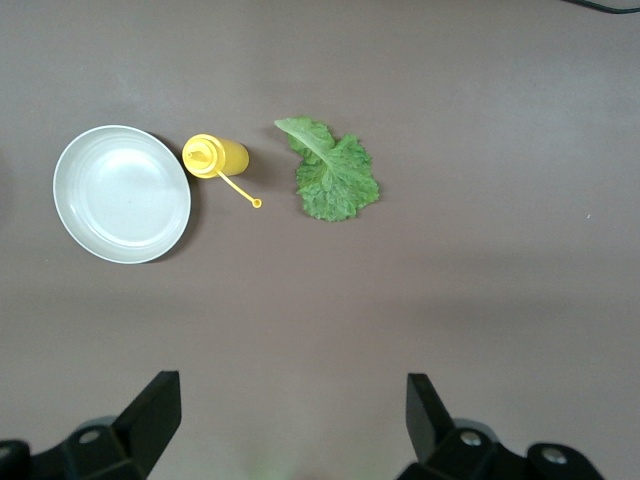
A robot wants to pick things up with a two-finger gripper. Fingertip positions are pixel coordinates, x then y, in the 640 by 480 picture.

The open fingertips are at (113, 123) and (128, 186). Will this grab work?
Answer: Yes

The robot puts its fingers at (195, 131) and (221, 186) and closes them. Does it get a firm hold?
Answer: Yes

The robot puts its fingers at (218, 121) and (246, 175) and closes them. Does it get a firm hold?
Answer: No

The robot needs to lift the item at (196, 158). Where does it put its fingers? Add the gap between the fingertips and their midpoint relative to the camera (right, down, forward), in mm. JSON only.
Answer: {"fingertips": [[204, 124], [214, 188]], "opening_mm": 70, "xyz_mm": [-127, -95, 434]}

